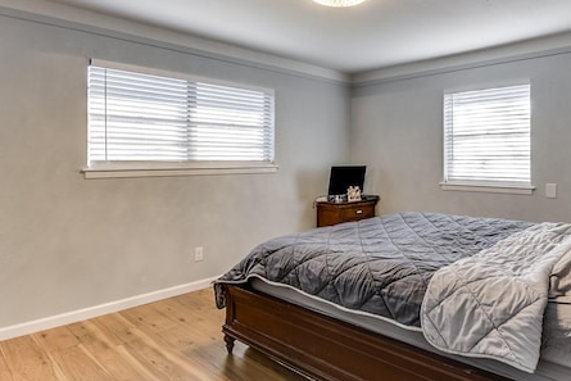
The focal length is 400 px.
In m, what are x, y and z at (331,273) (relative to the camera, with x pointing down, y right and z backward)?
(0.43, 0.25, -2.10)

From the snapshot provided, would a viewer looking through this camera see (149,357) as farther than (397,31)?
No

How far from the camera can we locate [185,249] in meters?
4.01

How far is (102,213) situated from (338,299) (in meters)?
2.34

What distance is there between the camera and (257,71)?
4.37 meters

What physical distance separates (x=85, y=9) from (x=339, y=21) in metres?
2.03

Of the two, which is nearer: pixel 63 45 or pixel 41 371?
pixel 41 371

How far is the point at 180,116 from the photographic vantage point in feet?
12.8

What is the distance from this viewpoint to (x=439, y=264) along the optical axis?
74.6 inches

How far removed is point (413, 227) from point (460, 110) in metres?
2.02

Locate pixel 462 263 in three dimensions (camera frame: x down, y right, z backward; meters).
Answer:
(0.34, 0.84, -1.82)

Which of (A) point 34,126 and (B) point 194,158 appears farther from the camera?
(B) point 194,158

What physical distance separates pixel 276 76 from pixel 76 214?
244cm

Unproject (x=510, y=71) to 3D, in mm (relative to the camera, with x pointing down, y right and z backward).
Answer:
(-1222, 2306, -3753)

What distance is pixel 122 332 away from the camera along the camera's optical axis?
318 cm

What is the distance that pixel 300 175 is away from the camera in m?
4.85

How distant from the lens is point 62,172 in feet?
10.9

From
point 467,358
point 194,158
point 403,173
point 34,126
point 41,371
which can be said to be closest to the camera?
point 467,358

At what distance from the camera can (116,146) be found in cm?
356

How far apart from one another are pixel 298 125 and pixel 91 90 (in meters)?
2.21

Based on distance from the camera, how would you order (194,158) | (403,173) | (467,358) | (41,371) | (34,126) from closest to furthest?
(467,358) → (41,371) → (34,126) → (194,158) → (403,173)

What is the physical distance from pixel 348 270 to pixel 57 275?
8.03 ft

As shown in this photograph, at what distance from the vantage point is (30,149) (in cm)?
317
